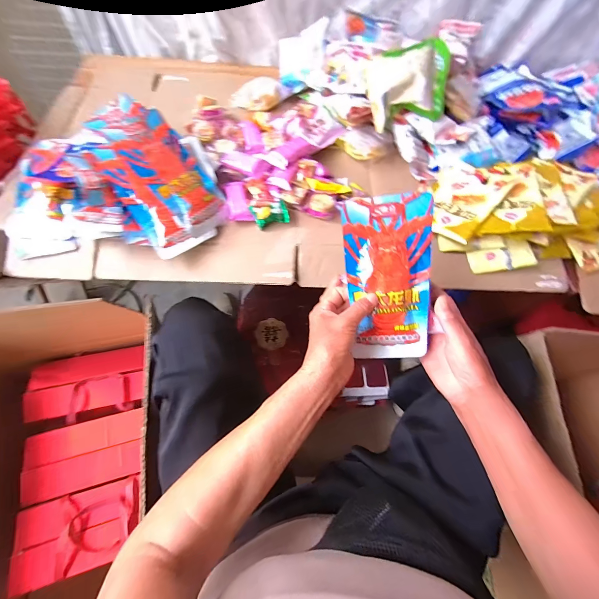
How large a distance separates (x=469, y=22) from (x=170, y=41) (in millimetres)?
675

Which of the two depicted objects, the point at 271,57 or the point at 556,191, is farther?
the point at 271,57

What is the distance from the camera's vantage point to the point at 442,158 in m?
0.563

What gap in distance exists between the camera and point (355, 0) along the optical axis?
0.626m

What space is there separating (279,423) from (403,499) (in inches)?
7.98

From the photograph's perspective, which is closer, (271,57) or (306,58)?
(306,58)

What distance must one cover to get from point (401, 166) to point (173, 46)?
0.627 metres

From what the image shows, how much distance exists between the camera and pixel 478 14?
0.628 meters

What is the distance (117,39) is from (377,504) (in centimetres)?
109.1

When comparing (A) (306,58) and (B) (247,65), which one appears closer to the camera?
(A) (306,58)

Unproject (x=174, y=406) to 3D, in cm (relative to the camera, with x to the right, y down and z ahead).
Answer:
(-16.5, 14.2, 38.4)

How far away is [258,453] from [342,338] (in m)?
0.141

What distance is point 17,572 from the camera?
1.594ft

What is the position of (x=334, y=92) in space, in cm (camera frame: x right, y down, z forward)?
(6.7, -40.1, 56.1)

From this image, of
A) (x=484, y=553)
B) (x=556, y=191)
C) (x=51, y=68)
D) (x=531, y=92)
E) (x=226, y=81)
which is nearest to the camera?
(x=484, y=553)

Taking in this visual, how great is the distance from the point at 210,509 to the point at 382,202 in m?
0.343

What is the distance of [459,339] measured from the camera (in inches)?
13.13

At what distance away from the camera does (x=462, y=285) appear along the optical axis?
0.512 metres

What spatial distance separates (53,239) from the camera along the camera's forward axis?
0.480 metres

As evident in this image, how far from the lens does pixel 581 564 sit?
0.269 metres

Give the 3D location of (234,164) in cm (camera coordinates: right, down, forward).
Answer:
(-11.5, -24.1, 51.7)

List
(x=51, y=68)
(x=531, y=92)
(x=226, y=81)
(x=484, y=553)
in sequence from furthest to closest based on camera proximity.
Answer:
(x=51, y=68) > (x=226, y=81) > (x=531, y=92) > (x=484, y=553)

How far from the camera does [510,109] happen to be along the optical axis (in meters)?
0.595
